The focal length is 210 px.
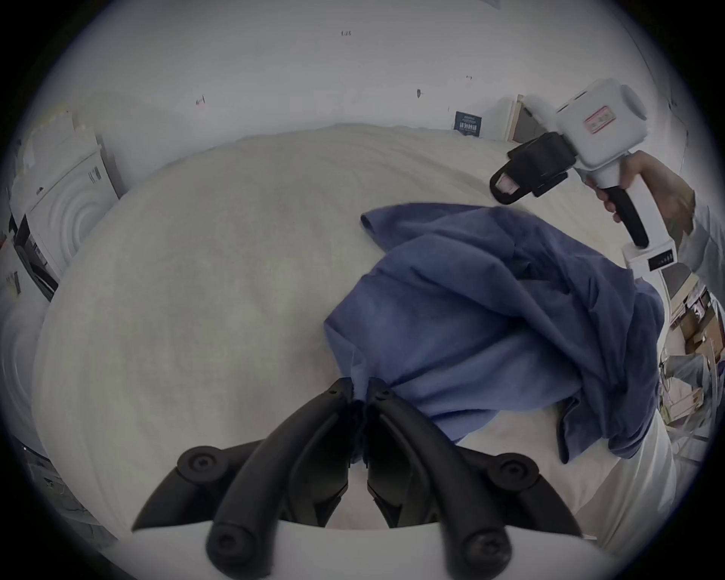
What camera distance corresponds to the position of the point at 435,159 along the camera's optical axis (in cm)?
39.5

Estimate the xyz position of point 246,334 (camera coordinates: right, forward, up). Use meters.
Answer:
(-0.087, 0.143, -0.033)

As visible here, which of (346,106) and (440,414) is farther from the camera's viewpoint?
(346,106)

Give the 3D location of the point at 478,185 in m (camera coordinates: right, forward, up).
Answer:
(0.208, 0.321, 0.190)

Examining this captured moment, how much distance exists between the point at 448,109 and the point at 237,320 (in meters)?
1.227

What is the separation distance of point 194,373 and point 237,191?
0.296 metres

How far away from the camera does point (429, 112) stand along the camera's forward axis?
0.764 meters

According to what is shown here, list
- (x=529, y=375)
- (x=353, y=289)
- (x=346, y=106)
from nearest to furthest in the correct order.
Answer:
(x=529, y=375) → (x=353, y=289) → (x=346, y=106)

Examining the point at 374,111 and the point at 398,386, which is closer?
the point at 398,386

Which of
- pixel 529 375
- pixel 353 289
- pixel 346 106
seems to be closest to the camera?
pixel 529 375

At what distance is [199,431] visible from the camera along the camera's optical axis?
0.312 ft

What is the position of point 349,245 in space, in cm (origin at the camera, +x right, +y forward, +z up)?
(-1.3, 20.4, 4.4)

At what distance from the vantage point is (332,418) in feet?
0.232

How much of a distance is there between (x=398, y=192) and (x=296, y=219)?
146 mm

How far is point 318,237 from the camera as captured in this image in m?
0.210

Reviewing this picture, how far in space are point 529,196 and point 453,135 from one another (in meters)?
0.565

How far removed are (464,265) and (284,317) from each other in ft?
0.438

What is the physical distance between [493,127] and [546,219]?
105.1cm

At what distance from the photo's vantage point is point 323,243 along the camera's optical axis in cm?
20.5

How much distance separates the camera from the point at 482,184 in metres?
0.325

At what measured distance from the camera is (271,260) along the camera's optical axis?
19.0 cm

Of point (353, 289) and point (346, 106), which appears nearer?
point (353, 289)

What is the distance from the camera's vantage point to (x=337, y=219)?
231 millimetres
